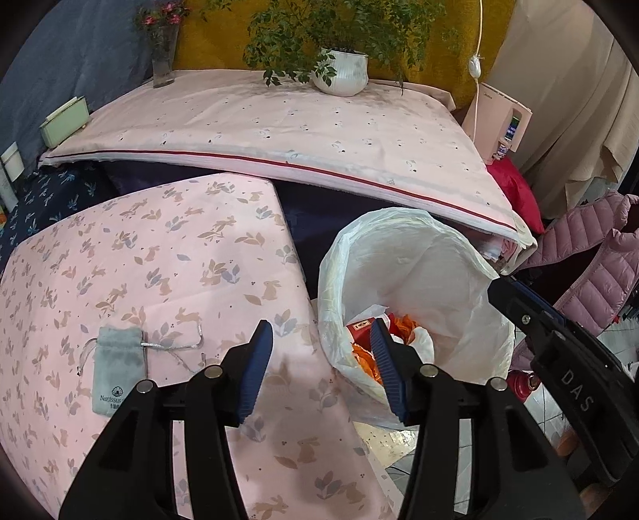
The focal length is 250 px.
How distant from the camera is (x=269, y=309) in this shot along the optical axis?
23.1 centimetres

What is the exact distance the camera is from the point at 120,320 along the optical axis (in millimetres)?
197

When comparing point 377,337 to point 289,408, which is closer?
point 377,337

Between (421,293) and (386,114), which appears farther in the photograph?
(386,114)

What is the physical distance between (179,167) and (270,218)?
0.727ft

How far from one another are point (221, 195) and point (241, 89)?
462 millimetres

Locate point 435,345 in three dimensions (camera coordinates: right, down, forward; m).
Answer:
(0.199, 0.148, 0.375)

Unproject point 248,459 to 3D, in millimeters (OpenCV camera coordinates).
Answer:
(-59, 165, 146)

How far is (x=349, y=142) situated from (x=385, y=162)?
0.076 m

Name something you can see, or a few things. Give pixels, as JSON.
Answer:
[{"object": "pink quilted jacket", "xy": [599, 272]}, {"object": "grey drawstring pouch", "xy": [118, 367]}]

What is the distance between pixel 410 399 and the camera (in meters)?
0.067

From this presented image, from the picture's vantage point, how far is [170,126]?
380mm

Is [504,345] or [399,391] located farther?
[504,345]

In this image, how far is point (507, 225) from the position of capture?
32.7 cm

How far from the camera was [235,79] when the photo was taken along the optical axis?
0.659m

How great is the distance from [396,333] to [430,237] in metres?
0.178

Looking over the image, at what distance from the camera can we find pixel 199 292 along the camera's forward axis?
23.3cm

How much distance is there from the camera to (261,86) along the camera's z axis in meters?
0.583
